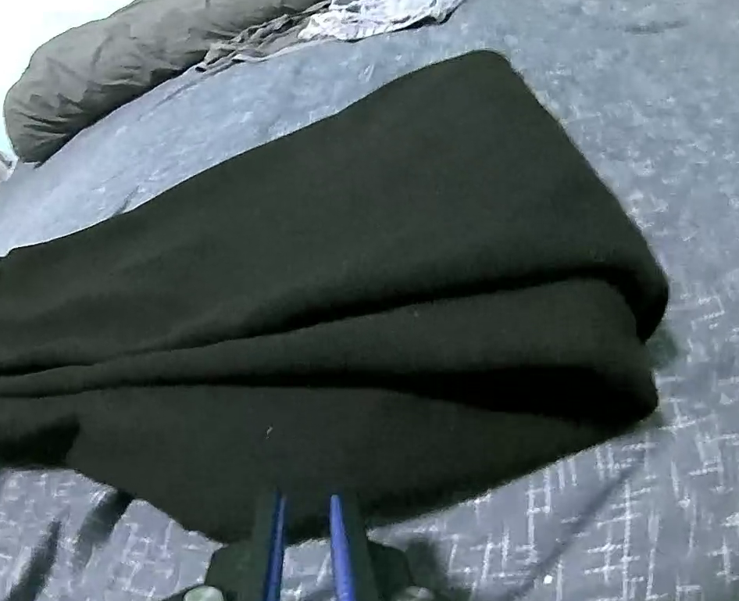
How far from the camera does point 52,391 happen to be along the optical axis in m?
0.184

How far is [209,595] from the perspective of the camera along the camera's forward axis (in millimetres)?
70

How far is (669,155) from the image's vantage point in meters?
0.205

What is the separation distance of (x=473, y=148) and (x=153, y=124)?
555 millimetres

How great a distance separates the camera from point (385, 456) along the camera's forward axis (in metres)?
0.133

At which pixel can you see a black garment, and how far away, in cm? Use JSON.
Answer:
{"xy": [322, 287], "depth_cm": 14.9}

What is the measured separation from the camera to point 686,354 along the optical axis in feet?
0.448

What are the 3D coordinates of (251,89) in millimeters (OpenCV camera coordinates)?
(-129, -255, 522)

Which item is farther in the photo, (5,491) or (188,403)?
(5,491)

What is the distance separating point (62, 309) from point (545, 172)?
229mm

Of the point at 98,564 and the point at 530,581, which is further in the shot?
the point at 98,564

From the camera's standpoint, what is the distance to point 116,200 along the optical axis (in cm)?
42.2

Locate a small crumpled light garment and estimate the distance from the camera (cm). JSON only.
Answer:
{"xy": [384, 10], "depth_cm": 55.8}

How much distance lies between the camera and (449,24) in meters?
0.468

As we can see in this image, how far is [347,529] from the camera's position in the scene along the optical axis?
0.318 ft

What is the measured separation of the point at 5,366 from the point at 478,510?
0.246 m

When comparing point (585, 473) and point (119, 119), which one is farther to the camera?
point (119, 119)

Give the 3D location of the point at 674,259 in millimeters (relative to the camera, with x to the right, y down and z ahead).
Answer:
(121, -21, 163)

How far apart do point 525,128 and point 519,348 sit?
0.330 feet
